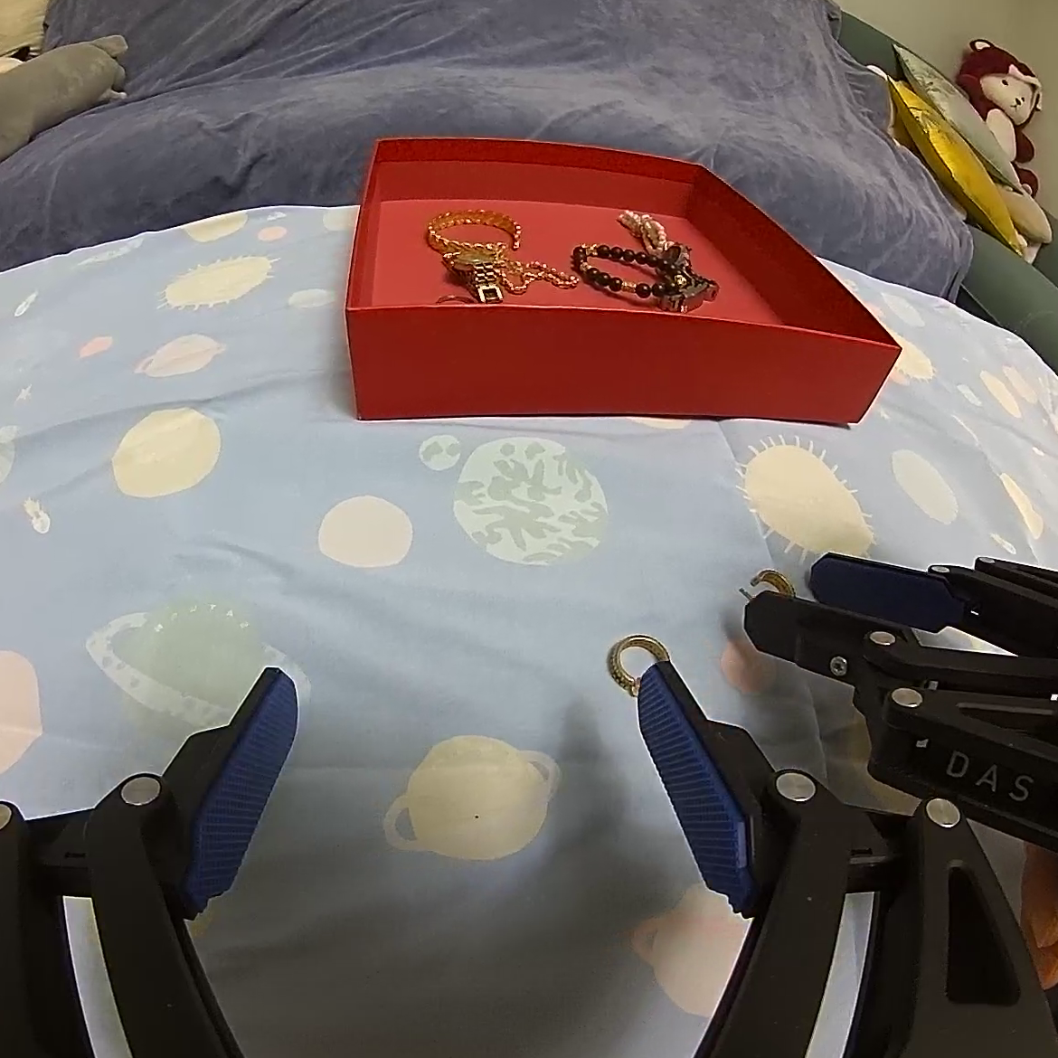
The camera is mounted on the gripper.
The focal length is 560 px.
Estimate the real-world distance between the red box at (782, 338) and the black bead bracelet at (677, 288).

0.095 m

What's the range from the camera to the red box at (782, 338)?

0.186 m.

